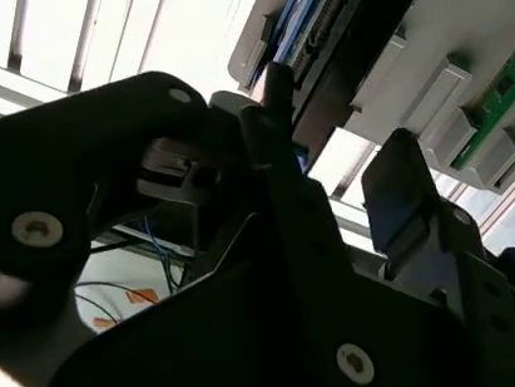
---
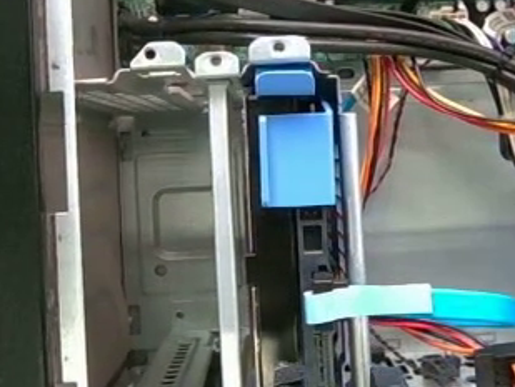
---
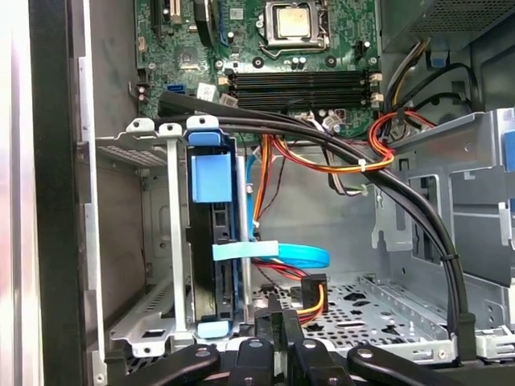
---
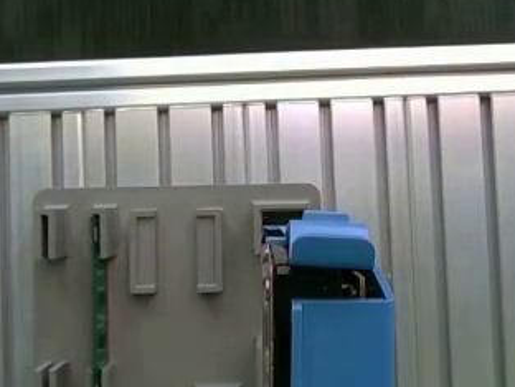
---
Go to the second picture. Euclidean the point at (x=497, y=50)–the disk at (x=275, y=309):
16.0 centimetres
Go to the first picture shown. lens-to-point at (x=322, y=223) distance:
8.8 centimetres
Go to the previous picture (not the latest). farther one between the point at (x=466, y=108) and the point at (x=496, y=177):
The point at (x=466, y=108)
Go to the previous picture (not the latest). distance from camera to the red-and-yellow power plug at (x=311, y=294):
18.0 centimetres
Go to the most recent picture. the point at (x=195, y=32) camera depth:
130.7 centimetres
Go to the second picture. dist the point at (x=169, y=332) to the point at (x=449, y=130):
17.9 centimetres
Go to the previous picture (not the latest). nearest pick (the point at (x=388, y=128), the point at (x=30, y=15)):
The point at (x=30, y=15)
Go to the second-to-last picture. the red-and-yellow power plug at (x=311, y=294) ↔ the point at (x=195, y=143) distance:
10.6 centimetres
